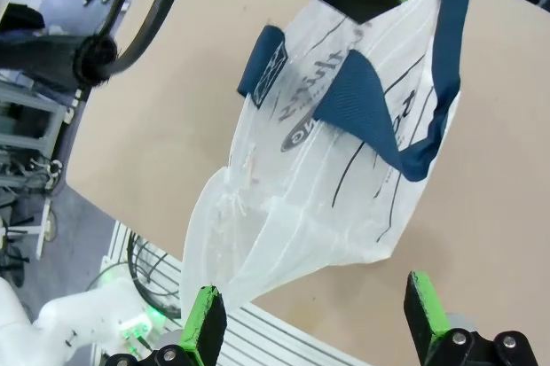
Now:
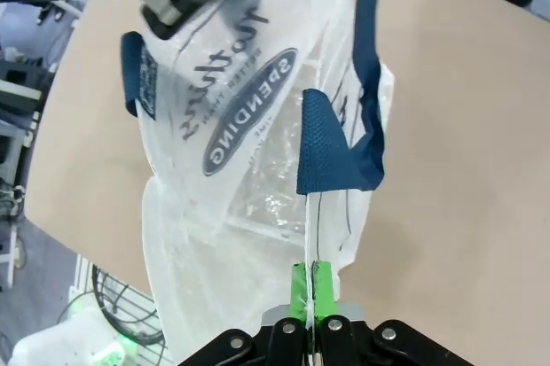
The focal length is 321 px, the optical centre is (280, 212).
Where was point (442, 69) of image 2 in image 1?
[485, 69]
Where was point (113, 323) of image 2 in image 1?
[144, 295]
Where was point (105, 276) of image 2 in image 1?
[140, 248]
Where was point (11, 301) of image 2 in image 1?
[38, 273]
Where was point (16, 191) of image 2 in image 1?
[53, 166]
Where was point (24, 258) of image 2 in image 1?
[55, 231]
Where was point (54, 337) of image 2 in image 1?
[83, 302]
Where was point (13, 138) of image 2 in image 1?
[54, 114]
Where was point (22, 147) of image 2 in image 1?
[62, 123]
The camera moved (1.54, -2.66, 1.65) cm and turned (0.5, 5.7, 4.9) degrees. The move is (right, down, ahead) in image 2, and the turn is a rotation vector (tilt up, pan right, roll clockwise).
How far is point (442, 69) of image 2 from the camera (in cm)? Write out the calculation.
In image 1: (485, 69)
Lens distortion: too large to triangulate
Depth by eye ≈ 34.7 cm
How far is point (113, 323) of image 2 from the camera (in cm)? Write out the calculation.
In image 1: (144, 295)
Lens distortion: too large to triangulate
Depth by eye ≈ 65.0 cm
